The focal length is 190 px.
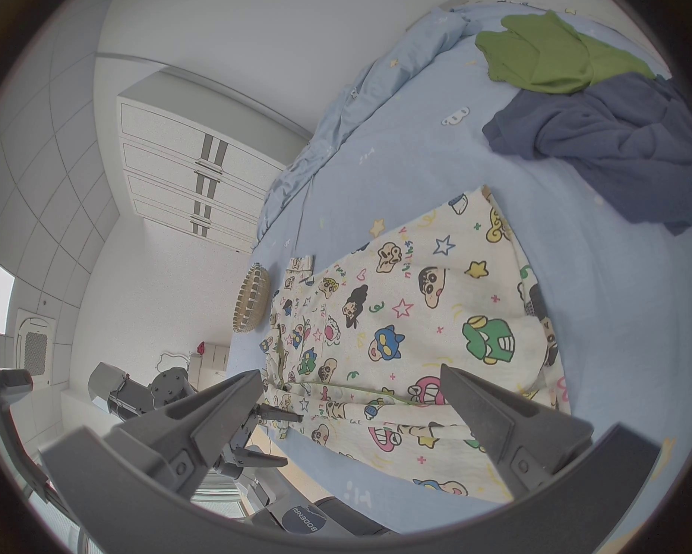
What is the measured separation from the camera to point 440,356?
16.4 cm

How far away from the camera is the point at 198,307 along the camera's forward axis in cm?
264.2

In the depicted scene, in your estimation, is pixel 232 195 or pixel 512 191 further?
pixel 232 195

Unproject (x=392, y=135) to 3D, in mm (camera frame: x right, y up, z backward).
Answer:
(101, 310, -360)

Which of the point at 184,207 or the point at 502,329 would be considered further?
the point at 184,207

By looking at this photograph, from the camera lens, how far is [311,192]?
2.171 feet

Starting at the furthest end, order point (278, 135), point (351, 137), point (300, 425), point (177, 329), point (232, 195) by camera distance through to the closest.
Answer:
point (177, 329), point (232, 195), point (278, 135), point (351, 137), point (300, 425)

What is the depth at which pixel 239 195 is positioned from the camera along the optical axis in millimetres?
1498

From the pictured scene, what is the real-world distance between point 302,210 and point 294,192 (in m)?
0.254

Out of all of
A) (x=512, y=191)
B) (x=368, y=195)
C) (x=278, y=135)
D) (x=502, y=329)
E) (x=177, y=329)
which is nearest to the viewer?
(x=502, y=329)

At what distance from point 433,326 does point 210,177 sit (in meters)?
1.864

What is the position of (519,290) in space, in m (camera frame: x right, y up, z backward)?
(0.148, -0.011, -0.130)

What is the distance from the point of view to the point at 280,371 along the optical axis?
0.391m

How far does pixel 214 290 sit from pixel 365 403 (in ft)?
11.284

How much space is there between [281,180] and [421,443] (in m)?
1.147

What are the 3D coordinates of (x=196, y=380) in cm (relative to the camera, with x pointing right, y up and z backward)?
(-230.4, -158.4, -228.4)

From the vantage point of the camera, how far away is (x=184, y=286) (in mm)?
2554

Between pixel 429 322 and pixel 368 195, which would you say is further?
pixel 368 195

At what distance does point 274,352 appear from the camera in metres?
0.444

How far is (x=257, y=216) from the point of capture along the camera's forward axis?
1.756 metres

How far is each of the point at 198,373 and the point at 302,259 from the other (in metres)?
3.205

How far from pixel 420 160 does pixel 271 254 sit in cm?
72.1

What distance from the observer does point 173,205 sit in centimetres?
152.2
